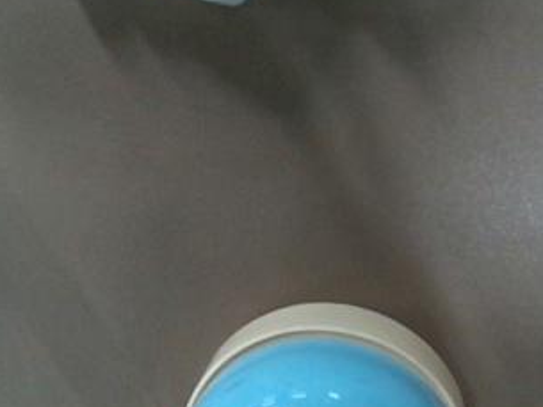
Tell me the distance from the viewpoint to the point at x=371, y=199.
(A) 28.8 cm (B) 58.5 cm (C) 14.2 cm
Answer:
C
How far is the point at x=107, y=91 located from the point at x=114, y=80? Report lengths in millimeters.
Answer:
3 mm
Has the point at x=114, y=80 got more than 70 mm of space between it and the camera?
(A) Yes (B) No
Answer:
A
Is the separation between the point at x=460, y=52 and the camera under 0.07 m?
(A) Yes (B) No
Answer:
B
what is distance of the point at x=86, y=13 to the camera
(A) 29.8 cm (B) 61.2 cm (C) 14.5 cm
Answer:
C
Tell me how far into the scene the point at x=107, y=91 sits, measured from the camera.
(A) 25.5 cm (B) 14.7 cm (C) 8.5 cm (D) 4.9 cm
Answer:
B
